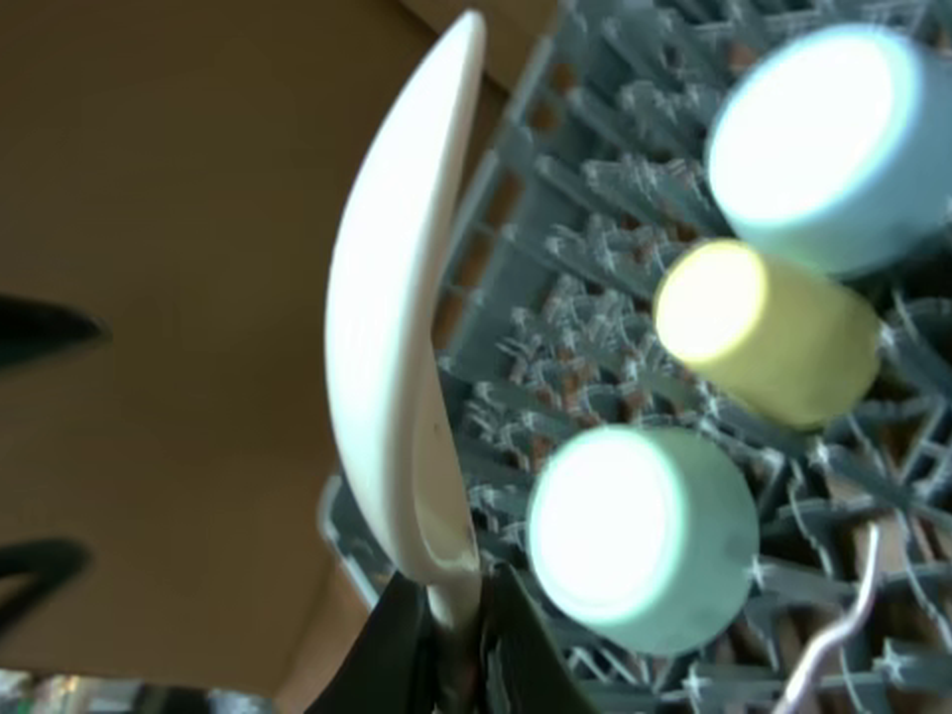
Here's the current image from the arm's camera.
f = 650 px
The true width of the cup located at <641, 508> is 4.5 in.
